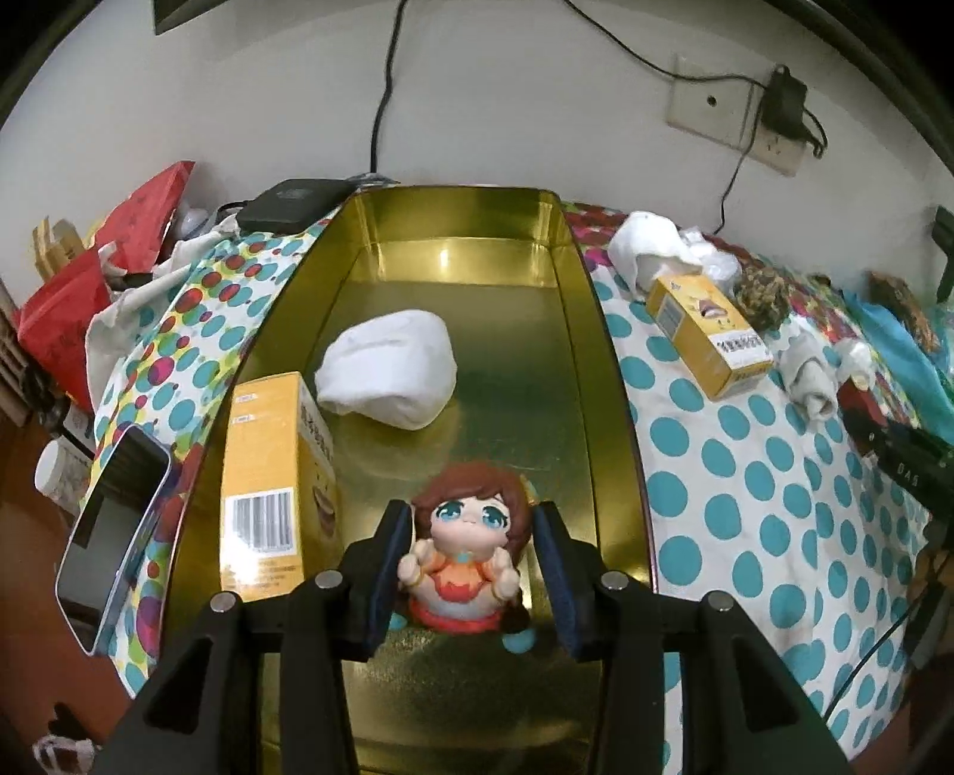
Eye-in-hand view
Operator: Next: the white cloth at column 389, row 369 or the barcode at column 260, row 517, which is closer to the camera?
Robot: The barcode
